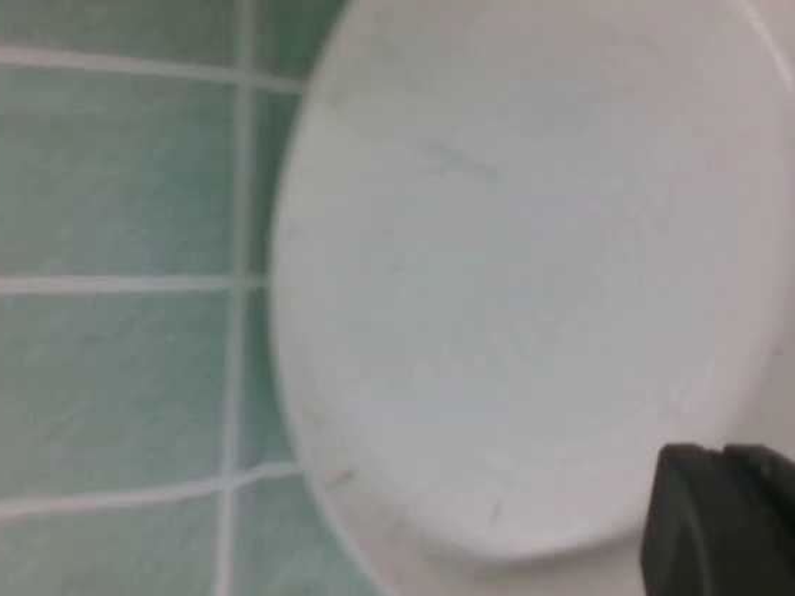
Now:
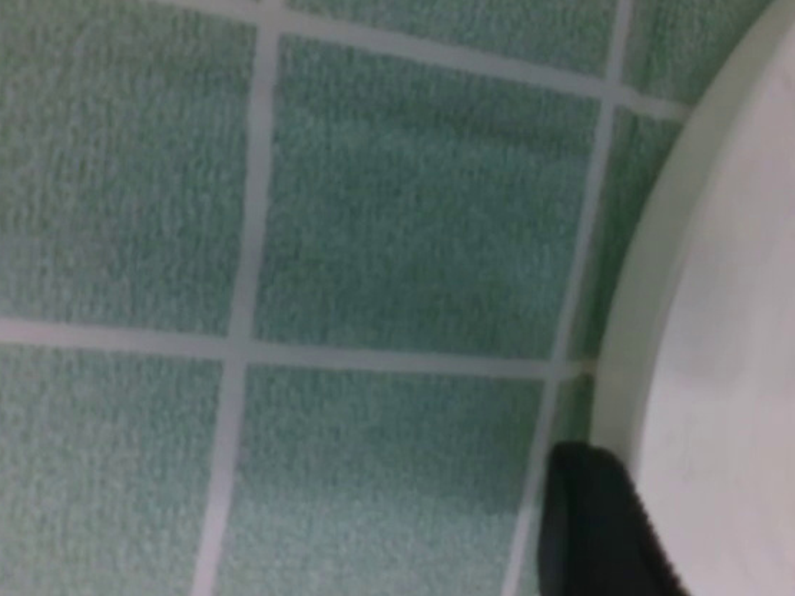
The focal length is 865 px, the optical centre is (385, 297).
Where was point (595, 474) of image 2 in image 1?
on the gripper
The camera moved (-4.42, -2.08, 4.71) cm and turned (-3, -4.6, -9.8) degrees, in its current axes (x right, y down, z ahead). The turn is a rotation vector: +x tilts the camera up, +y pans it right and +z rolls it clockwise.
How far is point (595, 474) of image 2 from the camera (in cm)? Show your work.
Match in image 1: it moves with the camera, so can't triangulate
Depth ~ 10.1 cm
